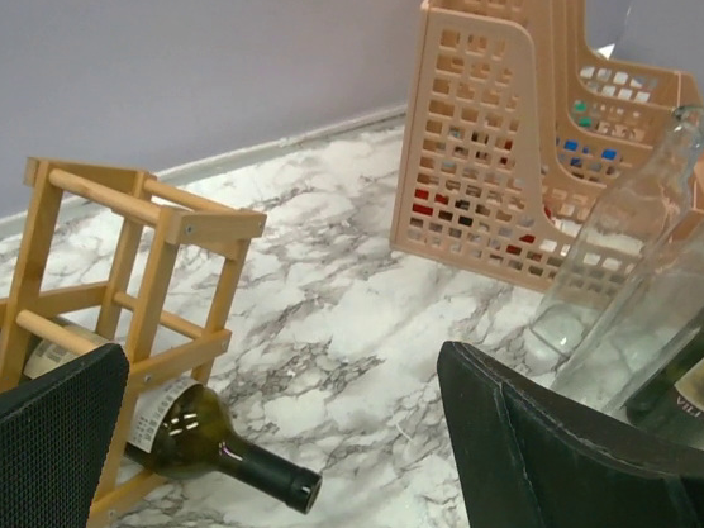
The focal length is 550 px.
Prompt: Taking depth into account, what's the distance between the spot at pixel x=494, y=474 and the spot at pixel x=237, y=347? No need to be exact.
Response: 0.46 m.

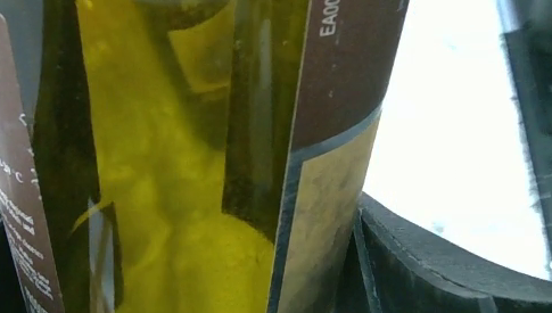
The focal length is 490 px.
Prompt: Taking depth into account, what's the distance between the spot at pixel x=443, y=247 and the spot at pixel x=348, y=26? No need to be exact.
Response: 0.05 m.

